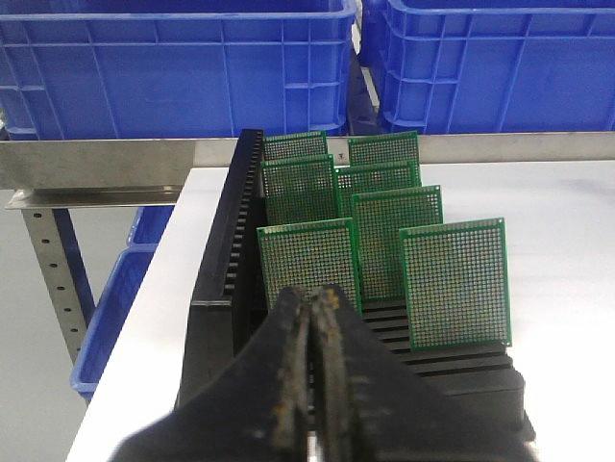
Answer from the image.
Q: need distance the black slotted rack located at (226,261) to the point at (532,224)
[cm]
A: around 34 cm
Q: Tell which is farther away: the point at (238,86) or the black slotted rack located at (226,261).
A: the point at (238,86)
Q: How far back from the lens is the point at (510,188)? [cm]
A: around 53 cm
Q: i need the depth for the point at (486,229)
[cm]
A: around 27 cm
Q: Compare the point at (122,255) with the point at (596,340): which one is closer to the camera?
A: the point at (596,340)
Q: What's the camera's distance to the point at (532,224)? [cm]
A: around 47 cm
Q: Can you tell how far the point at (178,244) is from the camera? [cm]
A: around 45 cm
